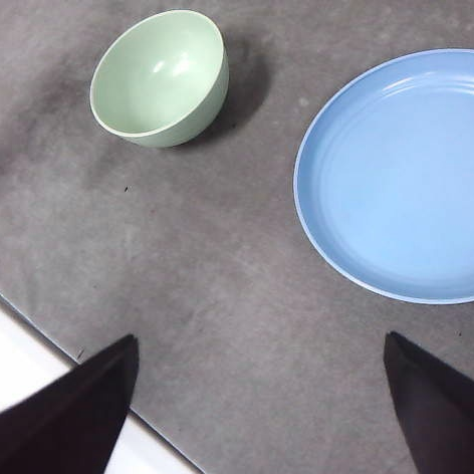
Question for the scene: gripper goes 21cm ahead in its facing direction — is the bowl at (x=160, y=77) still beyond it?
yep
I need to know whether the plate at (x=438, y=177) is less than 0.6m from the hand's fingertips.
yep
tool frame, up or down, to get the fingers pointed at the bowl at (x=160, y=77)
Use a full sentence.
For pointing at the bowl at (x=160, y=77), the required vertical shift in gripper coordinates is up.
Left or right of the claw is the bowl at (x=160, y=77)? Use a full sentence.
Measured against the claw, the bowl at (x=160, y=77) lies left.
